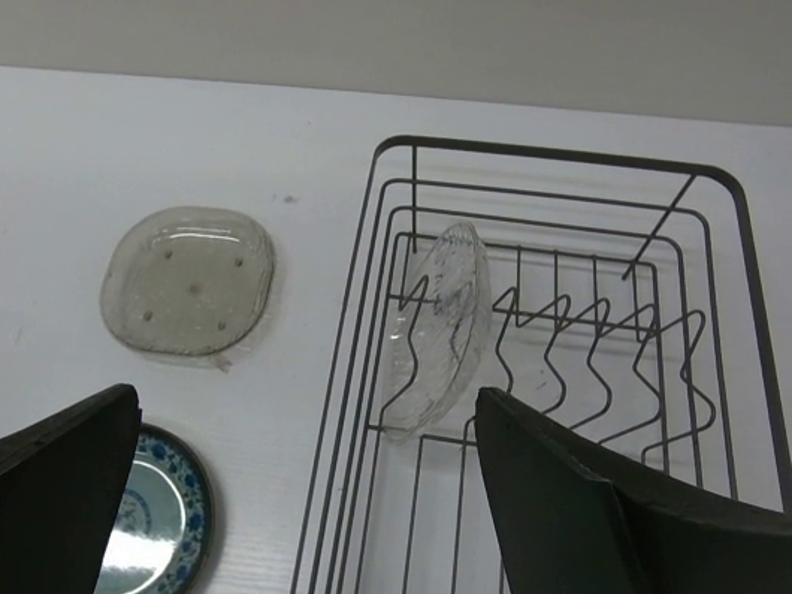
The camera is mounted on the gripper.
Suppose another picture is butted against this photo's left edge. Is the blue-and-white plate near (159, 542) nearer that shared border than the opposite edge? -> yes
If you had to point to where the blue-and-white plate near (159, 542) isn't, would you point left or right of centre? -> right
